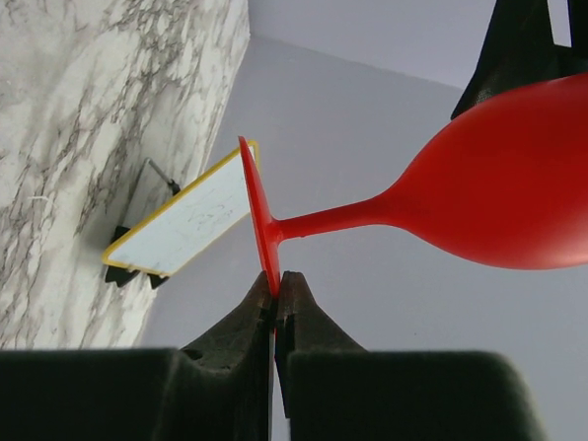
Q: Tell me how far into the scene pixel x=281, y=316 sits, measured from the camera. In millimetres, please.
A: 92
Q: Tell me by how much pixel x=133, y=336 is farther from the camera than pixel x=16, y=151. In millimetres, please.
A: 369
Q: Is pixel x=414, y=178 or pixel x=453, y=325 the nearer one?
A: pixel x=414, y=178
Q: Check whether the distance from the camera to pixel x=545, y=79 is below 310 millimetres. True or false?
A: True.
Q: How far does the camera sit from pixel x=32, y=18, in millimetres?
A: 265
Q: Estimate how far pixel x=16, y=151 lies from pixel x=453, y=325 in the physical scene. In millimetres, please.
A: 741
